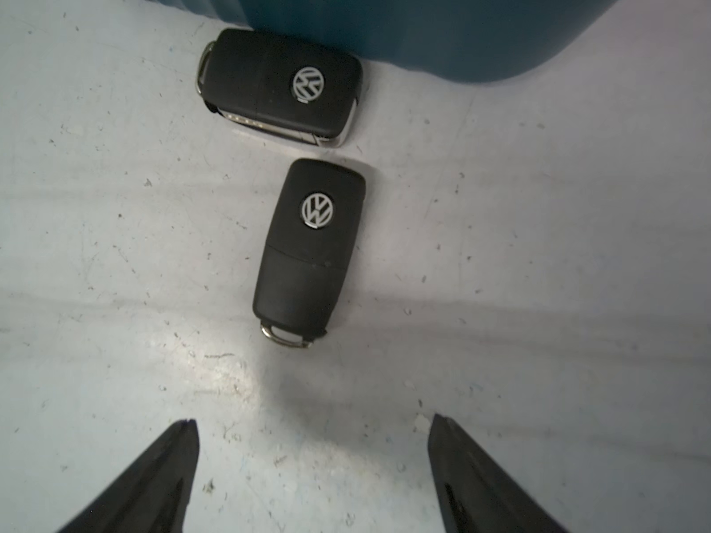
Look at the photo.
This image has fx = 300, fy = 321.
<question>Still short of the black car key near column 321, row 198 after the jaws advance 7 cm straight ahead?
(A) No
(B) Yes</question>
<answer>A</answer>
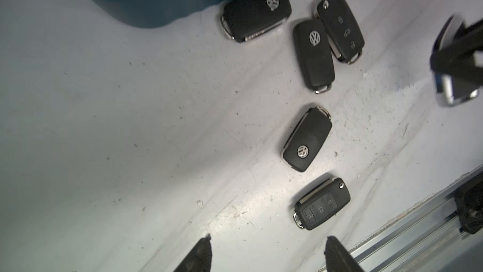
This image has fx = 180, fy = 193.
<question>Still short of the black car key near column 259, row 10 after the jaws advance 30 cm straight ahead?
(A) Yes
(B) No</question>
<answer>B</answer>
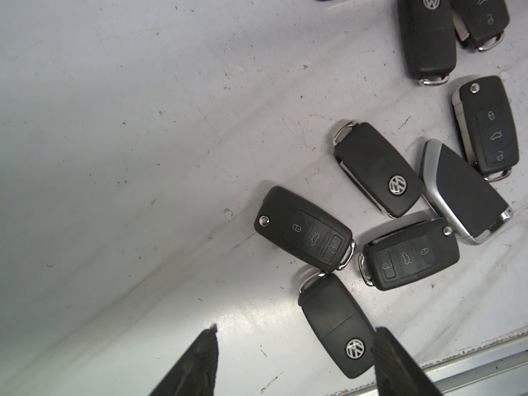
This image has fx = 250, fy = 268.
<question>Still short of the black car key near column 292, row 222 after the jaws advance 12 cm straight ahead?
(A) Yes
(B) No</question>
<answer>B</answer>
